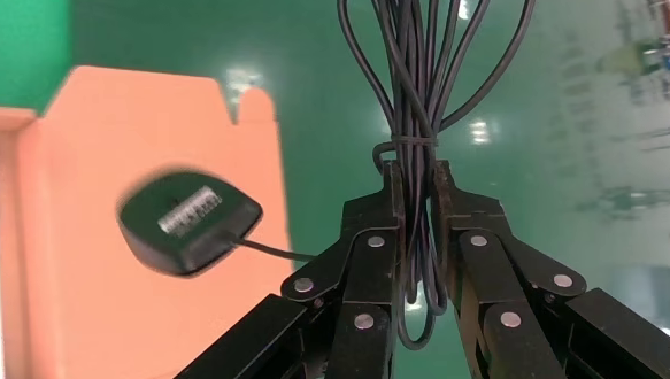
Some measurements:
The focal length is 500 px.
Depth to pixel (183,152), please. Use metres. 0.485 meters
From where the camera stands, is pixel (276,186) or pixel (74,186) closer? Pixel (74,186)
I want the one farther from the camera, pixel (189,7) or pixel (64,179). Pixel (189,7)
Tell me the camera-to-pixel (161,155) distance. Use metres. 0.473 meters
